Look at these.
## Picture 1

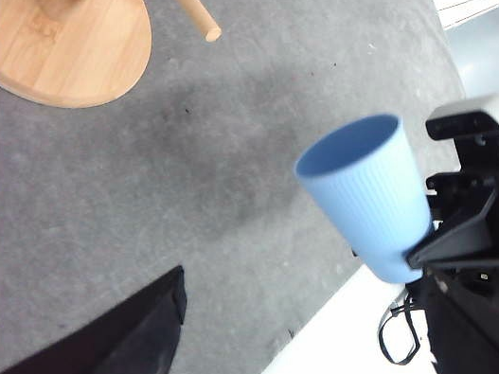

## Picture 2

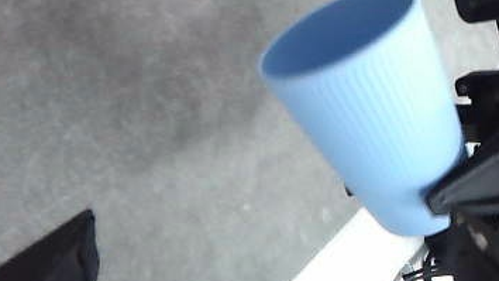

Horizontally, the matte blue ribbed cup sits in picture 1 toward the right.
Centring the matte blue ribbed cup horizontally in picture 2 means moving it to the left.
